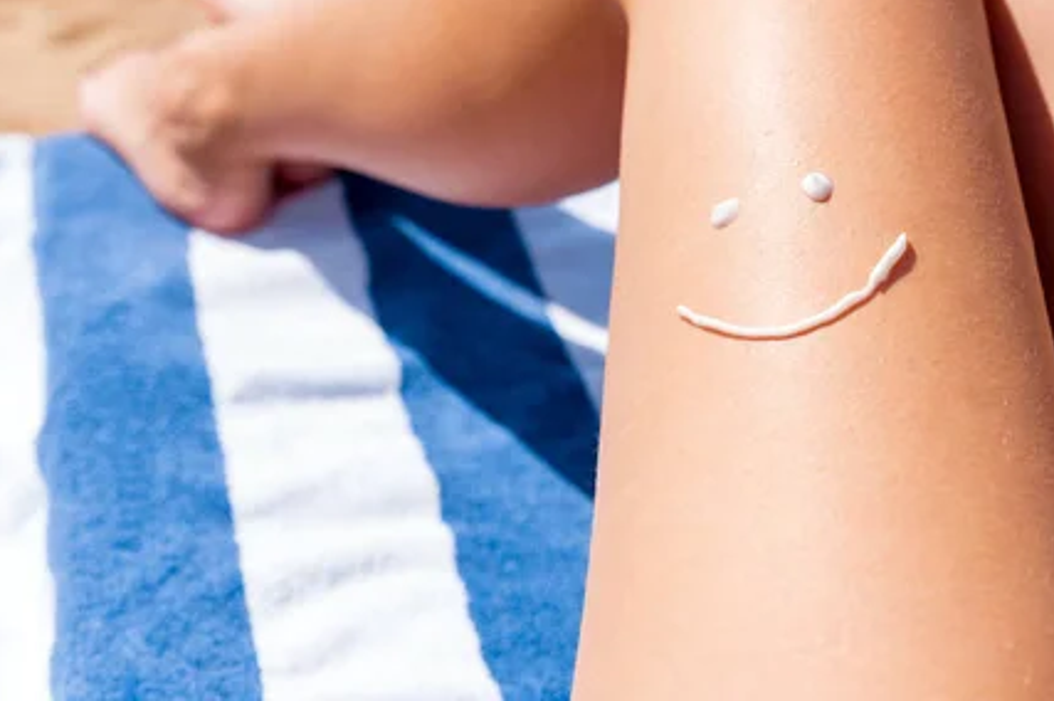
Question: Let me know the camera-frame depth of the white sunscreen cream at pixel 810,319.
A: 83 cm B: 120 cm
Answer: A

